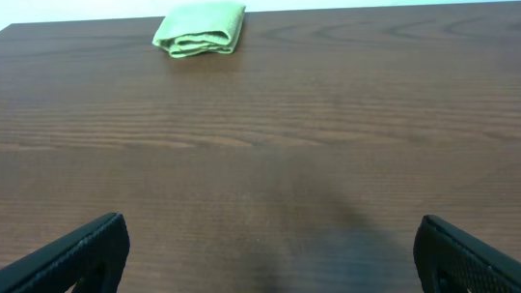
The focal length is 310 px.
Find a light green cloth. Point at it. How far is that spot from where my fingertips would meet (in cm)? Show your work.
Where the fingertips would meet: pixel (265, 230), depth ~ 9.5 cm
Light green cloth: pixel (199, 30), depth ~ 45.4 cm
Ahead = object depth - fingertip depth = 45.4 - 9.5 = 35.9 cm
Right of the fingertips ~ -9.9 cm
Down from the fingertips ~ -16.3 cm
Distance = sqrt(ahead**2 + right**2 + down**2) = sqrt(35.9**2 + (-9.9)**2 + (-16.3)**2) = 40.7 cm
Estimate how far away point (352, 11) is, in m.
0.575
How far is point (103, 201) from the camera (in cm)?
28.8
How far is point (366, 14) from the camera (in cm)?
56.0
